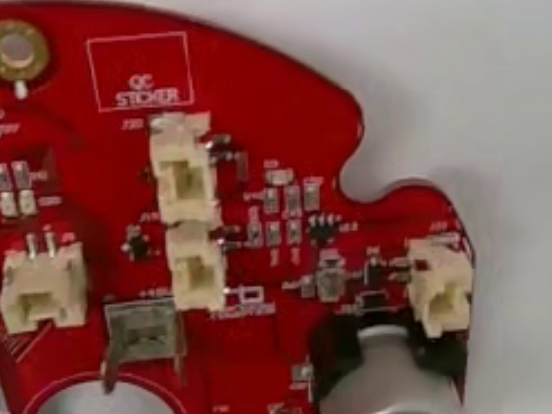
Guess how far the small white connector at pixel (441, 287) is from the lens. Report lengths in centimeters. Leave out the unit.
9.8
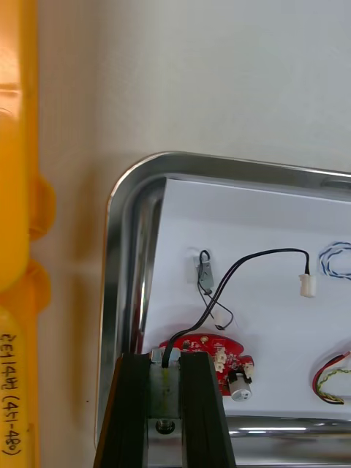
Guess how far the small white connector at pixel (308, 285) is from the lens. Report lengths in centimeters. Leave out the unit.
22.2
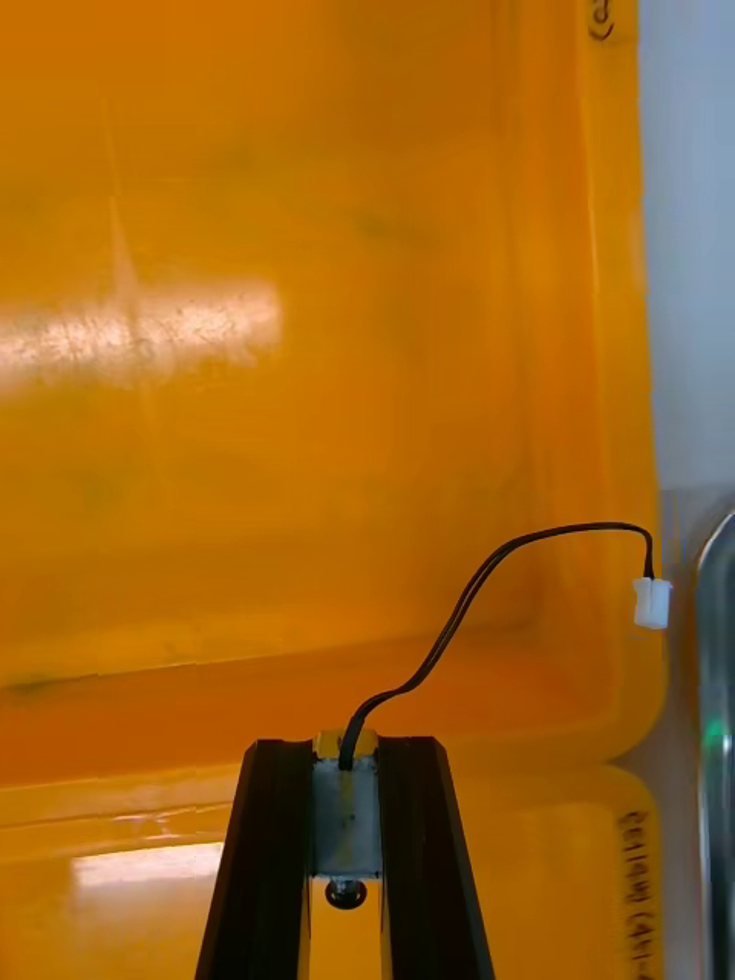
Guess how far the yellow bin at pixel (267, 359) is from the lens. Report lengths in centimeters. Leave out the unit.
23.8
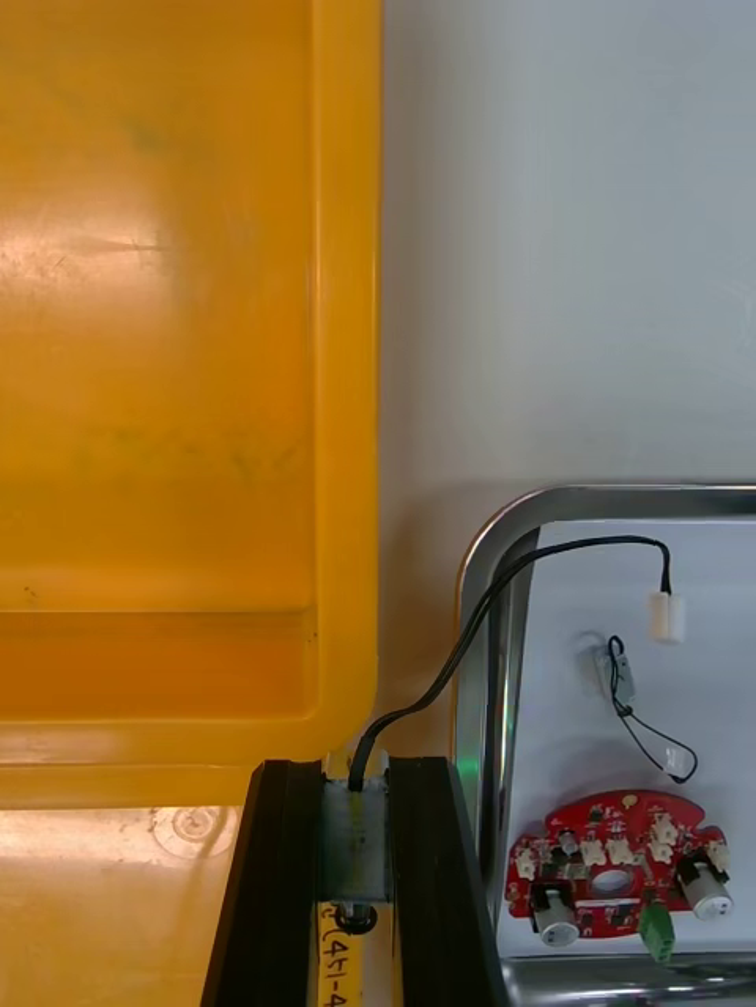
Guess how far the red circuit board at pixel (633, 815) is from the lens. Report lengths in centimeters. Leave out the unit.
24.6
